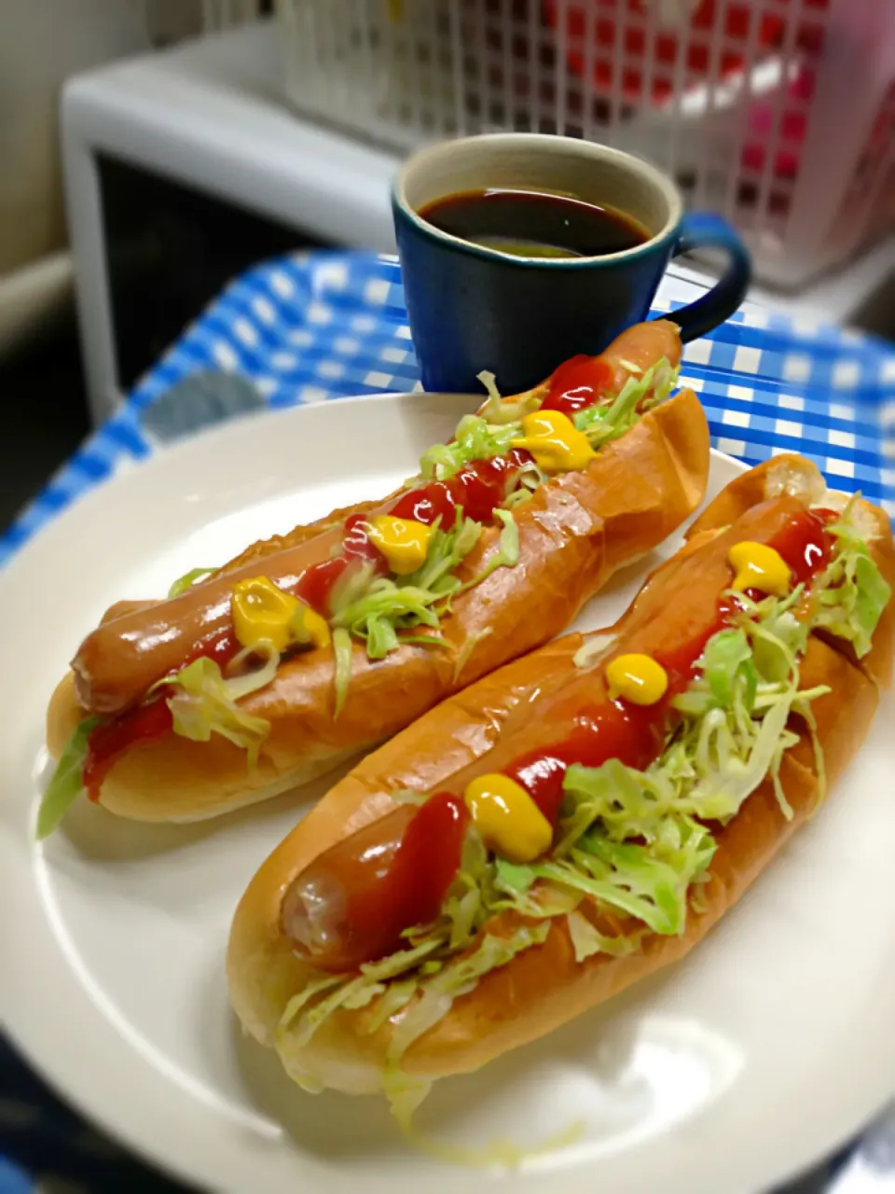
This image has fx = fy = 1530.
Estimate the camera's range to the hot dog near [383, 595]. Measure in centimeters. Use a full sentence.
Seen from the camera, the hot dog near [383, 595] lies at a depth of 28.5 cm.

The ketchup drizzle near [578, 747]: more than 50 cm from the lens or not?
No

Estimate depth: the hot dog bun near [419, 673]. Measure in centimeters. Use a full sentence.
The estimated depth of the hot dog bun near [419, 673] from the camera is 28.8 cm.

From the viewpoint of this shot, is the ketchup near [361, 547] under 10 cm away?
No

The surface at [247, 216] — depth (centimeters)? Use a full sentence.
Measured from the camera, the surface at [247, 216] is 31.9 cm away.

